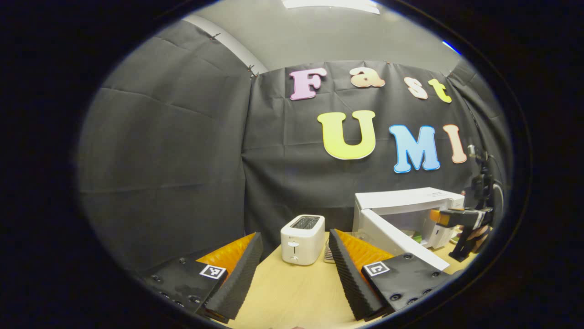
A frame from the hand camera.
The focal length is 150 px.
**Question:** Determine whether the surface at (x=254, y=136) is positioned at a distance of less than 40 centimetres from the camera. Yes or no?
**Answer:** no

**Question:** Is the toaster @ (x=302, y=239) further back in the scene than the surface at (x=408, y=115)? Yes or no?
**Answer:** no

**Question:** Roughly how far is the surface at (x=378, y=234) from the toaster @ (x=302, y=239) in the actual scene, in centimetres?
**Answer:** about 25.1 centimetres

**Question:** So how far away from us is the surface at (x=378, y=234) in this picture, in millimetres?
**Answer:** about 251 millimetres

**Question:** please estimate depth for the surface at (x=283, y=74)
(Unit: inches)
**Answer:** about 39.1 inches

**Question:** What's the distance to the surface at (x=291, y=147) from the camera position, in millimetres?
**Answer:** about 853 millimetres

